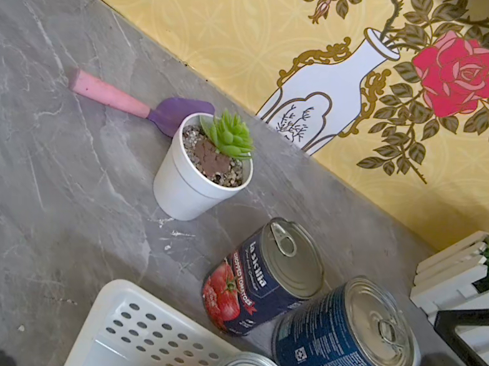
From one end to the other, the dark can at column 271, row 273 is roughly 12.5 cm.
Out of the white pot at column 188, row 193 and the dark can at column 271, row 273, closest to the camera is the dark can.
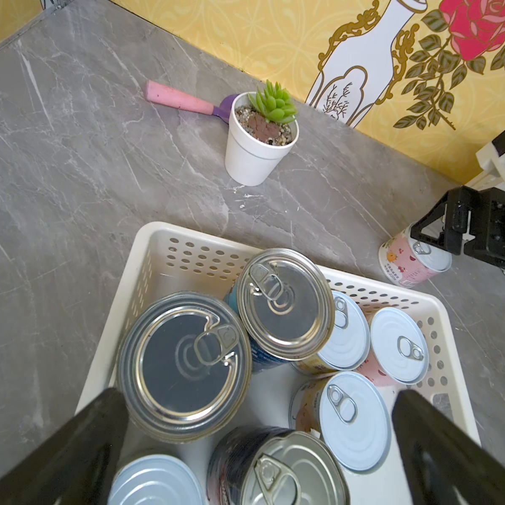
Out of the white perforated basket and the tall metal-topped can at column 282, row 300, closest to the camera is the tall metal-topped can.
